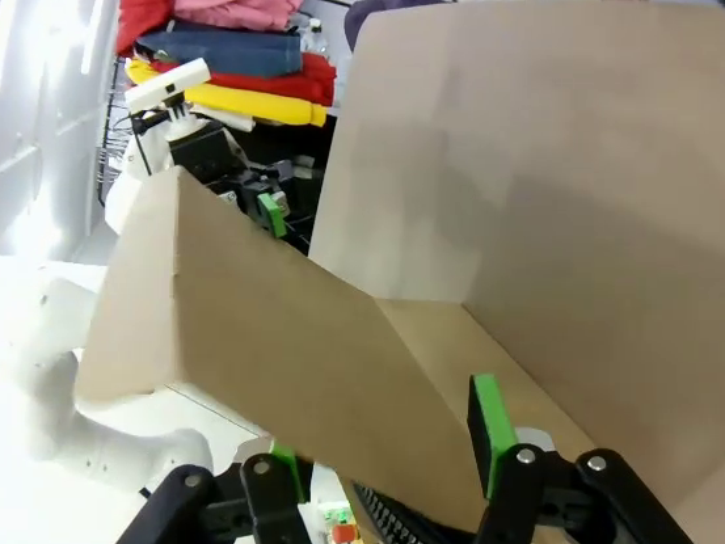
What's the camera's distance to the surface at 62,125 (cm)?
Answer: about 386.0 centimetres
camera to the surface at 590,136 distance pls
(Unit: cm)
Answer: about 27.5 centimetres
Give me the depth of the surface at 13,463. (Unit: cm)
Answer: about 140.2 centimetres
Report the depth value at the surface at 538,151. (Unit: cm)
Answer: about 32.3 centimetres
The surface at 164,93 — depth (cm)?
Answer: about 35.4 centimetres
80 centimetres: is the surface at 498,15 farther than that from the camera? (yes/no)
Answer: no
